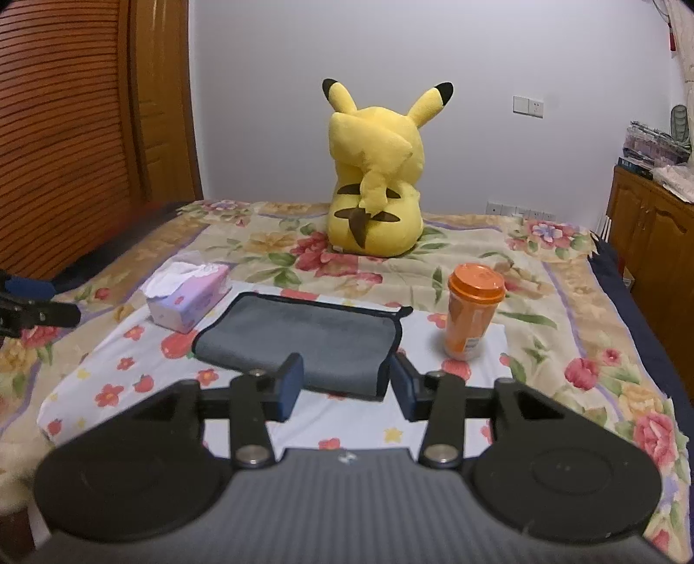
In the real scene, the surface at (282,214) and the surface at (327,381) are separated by 0.74 m, point to point.
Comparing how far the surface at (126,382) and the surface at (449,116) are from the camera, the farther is the surface at (449,116).
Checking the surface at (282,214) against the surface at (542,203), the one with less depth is the surface at (282,214).
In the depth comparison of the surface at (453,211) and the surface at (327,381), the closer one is the surface at (327,381).
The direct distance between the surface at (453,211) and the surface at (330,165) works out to 0.72 m.
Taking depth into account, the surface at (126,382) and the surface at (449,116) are 1.66 m apart.
